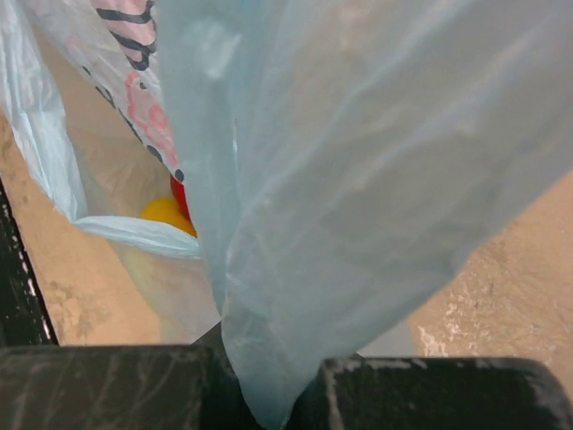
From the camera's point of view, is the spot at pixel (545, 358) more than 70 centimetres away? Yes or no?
No

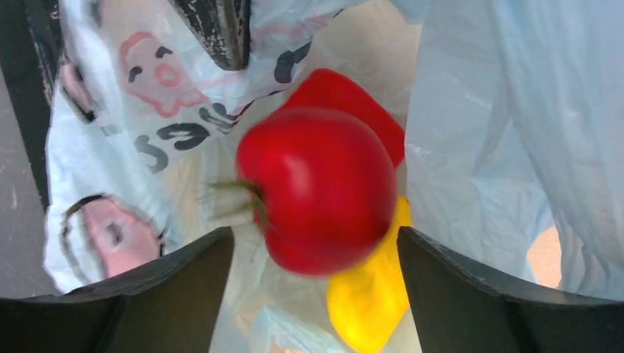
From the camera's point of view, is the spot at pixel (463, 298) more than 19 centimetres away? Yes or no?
No

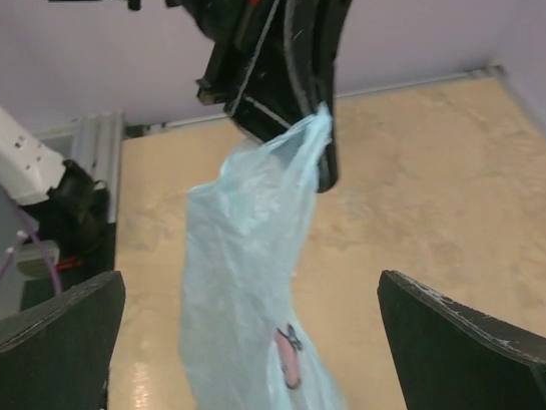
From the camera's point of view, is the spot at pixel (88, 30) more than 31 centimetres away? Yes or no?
Yes

